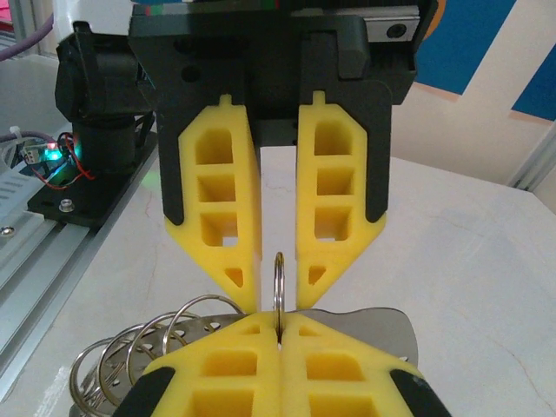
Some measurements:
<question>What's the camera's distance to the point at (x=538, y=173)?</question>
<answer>Roughly 71.8 centimeters</answer>
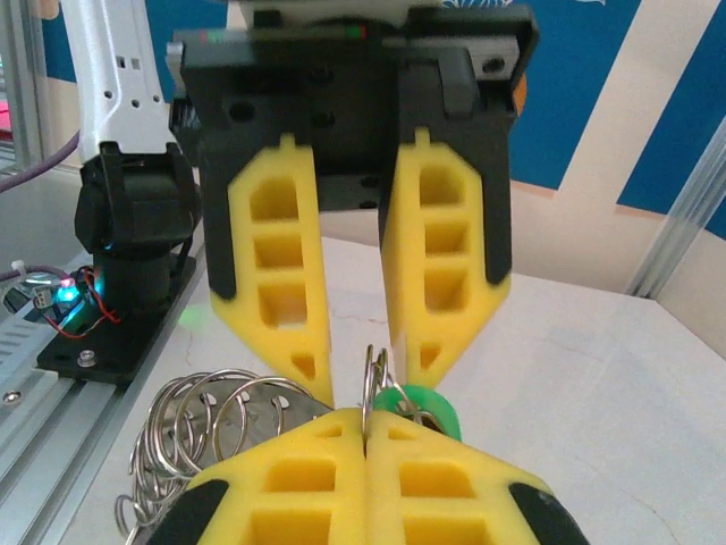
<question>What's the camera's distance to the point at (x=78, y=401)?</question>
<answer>Roughly 31.7 centimeters</answer>
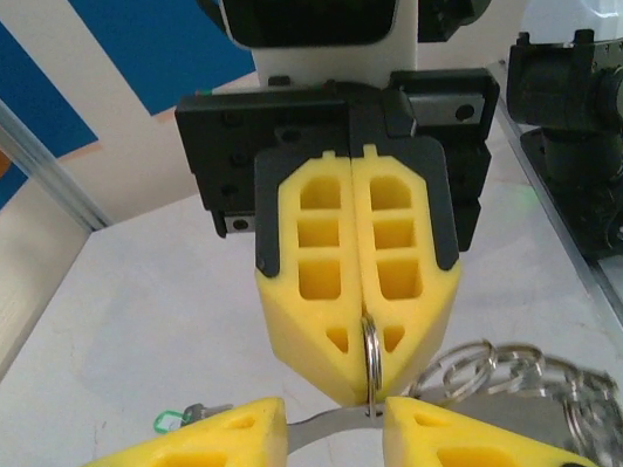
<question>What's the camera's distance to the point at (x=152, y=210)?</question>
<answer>Roughly 88.6 centimeters</answer>
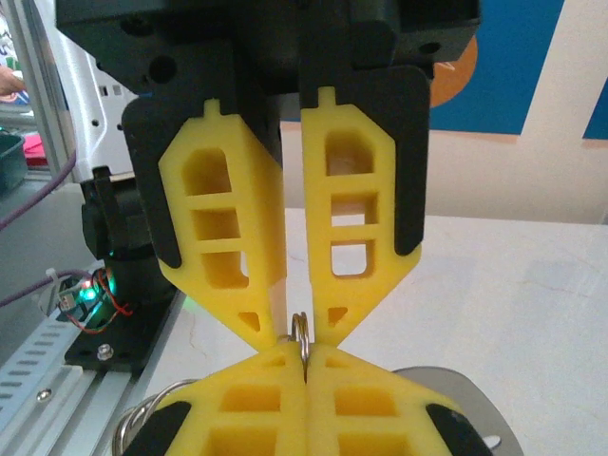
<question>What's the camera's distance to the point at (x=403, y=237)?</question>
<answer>Roughly 8.4 centimeters</answer>
